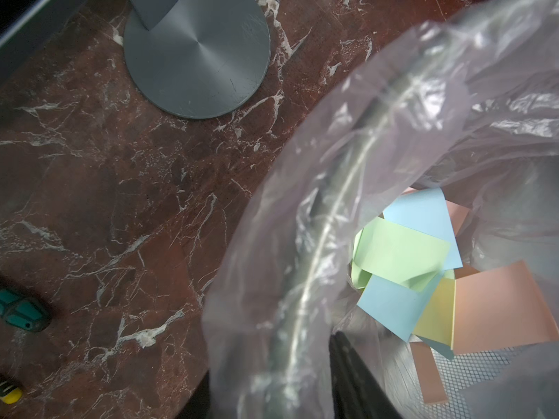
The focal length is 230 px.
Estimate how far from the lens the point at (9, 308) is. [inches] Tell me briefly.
Depth: 11.0 inches.
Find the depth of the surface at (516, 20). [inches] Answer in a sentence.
That's 2.3 inches.
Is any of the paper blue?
Yes, some is light blue.
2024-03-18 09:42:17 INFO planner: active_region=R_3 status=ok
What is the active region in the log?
R_3
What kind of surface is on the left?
Dark reddish-brown marble with pale veins
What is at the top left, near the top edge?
It is a round, flat grey disc that looks like the base of a stand.
